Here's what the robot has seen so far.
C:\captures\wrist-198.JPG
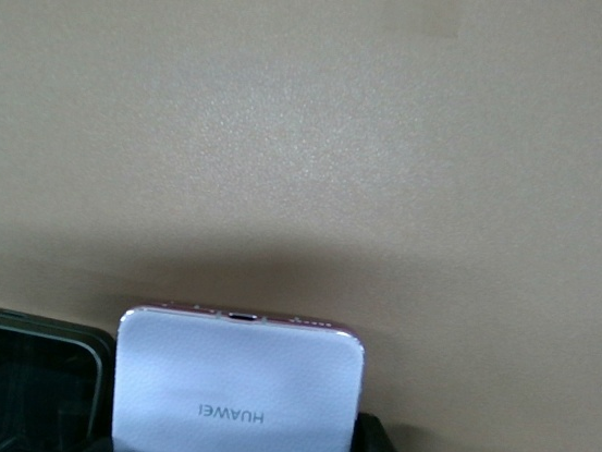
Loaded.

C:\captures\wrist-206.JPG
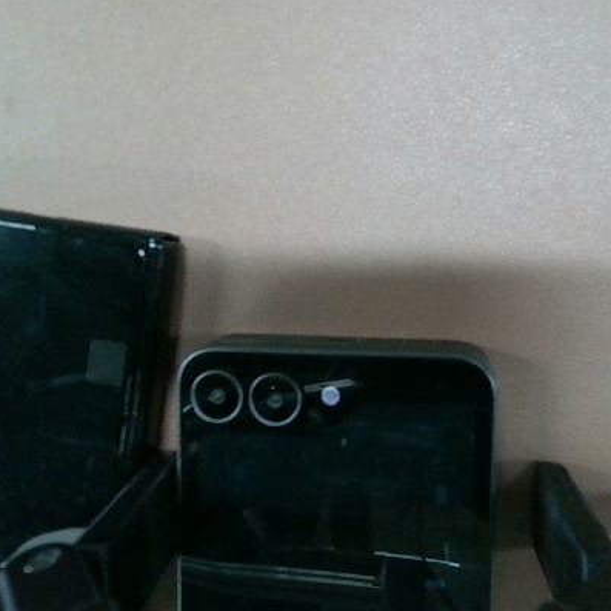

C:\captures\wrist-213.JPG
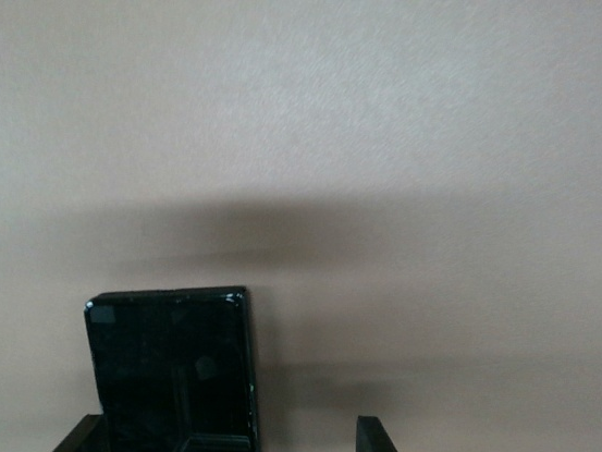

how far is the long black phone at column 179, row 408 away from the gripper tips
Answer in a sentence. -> From the fingertips, the distance to the long black phone at column 179, row 408 comes to 3.2 centimeters.
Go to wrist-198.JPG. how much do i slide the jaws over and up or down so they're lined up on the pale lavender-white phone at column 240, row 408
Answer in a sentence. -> To center the pale lavender-white phone at column 240, row 408 on the tool axis, the gripper moves 0.5 centimeters right and 2.3 centimeters up.
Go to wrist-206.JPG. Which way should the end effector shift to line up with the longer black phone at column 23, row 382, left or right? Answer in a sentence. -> To reach the longer black phone at column 23, row 382, the hand has to go left.
